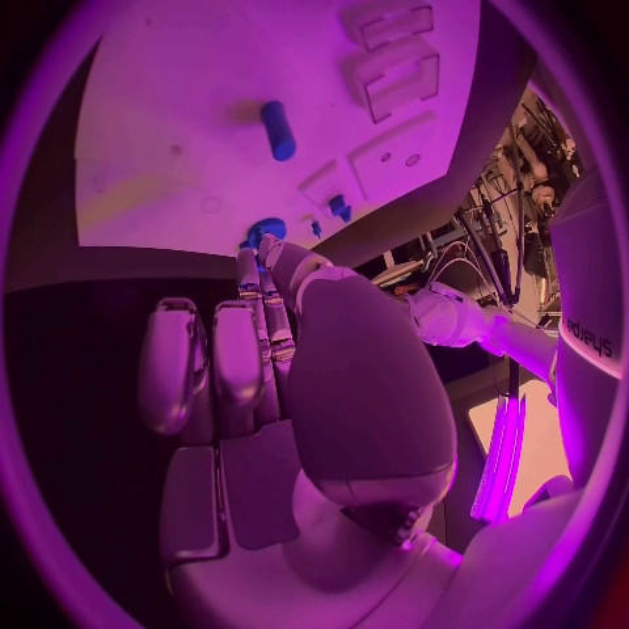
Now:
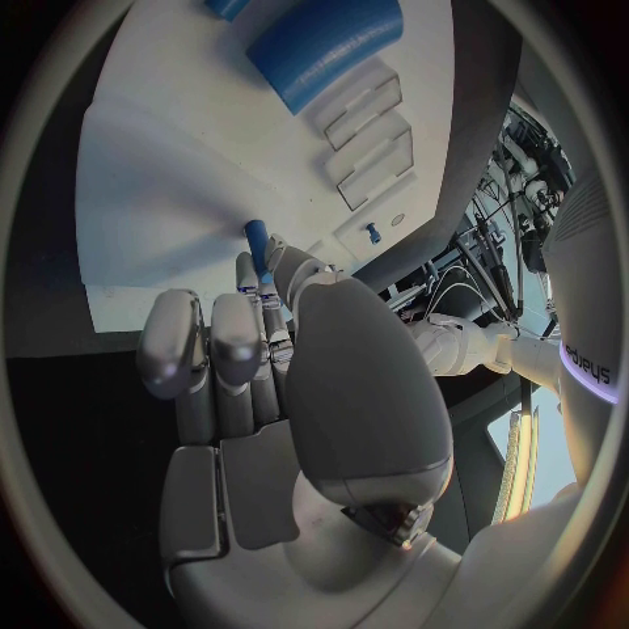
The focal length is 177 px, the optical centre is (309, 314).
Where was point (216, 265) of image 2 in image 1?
[222, 161]
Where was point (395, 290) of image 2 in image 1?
[391, 260]
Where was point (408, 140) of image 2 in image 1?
[435, 66]
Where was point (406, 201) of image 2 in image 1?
[423, 142]
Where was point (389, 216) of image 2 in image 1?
[406, 153]
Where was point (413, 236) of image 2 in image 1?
[422, 192]
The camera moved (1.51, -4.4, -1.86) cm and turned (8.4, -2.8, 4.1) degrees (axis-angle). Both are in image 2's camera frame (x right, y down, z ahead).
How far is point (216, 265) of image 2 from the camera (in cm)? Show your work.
In image 1: (222, 161)
Lens distortion: too large to triangulate
Estimated depth ≈ 15.9 cm
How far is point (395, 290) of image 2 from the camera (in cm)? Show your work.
In image 1: (391, 260)
Lens distortion: too large to triangulate
Estimated depth ≈ 143.1 cm
